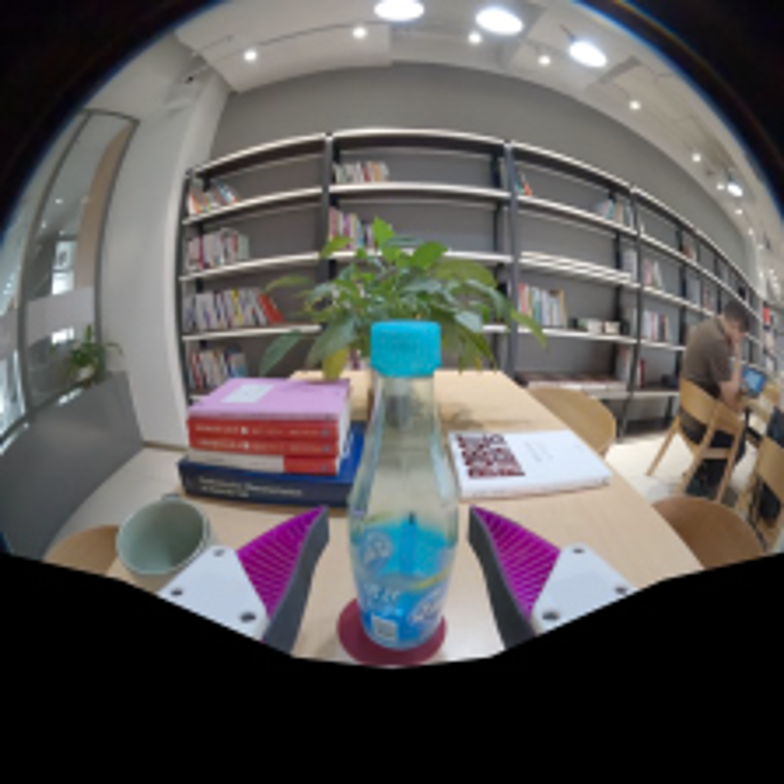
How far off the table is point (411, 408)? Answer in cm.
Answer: 19.6 cm
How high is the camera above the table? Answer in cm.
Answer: 24.1 cm
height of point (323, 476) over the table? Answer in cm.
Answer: 4.6 cm
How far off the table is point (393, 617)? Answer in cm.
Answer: 6.5 cm
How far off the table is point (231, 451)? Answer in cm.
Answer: 7.1 cm
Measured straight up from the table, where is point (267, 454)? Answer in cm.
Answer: 7.0 cm
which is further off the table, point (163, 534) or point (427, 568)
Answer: Point (427, 568)
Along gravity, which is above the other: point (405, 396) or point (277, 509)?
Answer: Point (405, 396)
